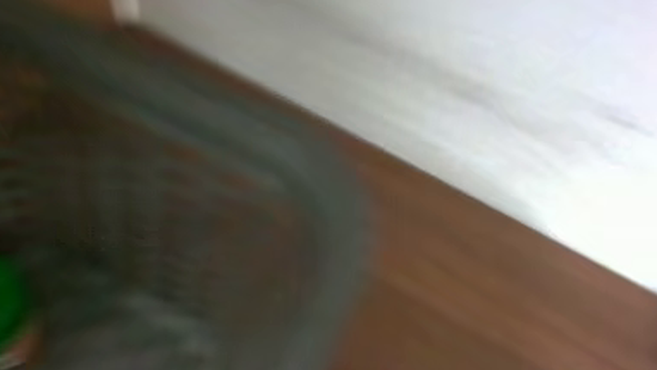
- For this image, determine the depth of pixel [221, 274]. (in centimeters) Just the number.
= 39.1
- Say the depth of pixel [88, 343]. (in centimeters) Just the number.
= 43.3
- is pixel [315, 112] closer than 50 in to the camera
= Yes
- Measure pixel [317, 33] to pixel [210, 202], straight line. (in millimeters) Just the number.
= 315
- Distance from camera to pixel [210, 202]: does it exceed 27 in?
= No
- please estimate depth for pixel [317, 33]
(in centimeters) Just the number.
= 59.2
